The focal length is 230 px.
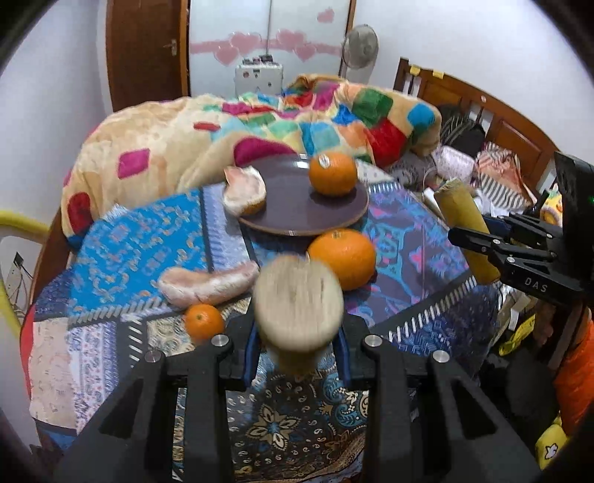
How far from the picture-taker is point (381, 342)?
0.075m

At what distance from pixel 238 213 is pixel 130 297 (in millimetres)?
154

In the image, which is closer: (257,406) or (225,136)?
(257,406)

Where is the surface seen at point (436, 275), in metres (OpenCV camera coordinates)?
(0.164, 0.043, 0.234)

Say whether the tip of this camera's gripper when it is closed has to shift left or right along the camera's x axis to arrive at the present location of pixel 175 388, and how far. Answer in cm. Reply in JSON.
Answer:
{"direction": "left", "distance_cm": 4.3}

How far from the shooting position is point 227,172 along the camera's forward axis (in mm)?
296

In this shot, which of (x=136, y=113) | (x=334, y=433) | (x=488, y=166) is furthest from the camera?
(x=488, y=166)

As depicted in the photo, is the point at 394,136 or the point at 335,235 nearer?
the point at 335,235

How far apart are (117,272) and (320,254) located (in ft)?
0.769

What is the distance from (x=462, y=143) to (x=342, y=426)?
118.7 centimetres

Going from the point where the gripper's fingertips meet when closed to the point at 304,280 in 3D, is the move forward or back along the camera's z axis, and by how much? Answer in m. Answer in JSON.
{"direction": "back", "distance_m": 0.043}

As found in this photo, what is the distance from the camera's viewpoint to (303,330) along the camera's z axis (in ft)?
0.245

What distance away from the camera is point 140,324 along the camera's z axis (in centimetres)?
16.8

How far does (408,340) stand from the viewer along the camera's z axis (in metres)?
0.175

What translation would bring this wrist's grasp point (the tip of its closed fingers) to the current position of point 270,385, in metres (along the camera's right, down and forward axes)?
(-0.021, 0.077, 0.017)

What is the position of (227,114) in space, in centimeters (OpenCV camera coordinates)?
(-26.2, -46.5, 73.2)

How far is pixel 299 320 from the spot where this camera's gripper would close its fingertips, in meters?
0.054

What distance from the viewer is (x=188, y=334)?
0.559 ft

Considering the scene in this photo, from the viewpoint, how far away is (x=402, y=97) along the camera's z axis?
23.09 inches

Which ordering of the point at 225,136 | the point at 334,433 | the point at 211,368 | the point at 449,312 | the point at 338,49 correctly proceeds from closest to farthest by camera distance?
the point at 211,368
the point at 334,433
the point at 449,312
the point at 225,136
the point at 338,49

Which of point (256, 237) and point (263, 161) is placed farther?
point (263, 161)

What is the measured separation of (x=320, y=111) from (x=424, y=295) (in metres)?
0.843

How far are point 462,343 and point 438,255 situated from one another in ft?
0.402

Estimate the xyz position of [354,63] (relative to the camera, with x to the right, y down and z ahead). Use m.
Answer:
(0.445, -1.389, 1.365)

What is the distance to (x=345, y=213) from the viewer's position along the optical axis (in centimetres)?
27.8

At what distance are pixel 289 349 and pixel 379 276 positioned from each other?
0.585ft

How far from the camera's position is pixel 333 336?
3.10 inches
